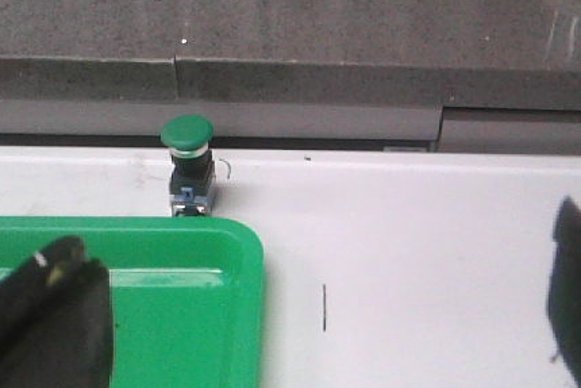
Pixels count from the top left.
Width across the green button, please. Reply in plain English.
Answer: That'd be about 1.5 inches.
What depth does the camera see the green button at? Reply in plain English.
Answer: It's about 19.3 inches away.
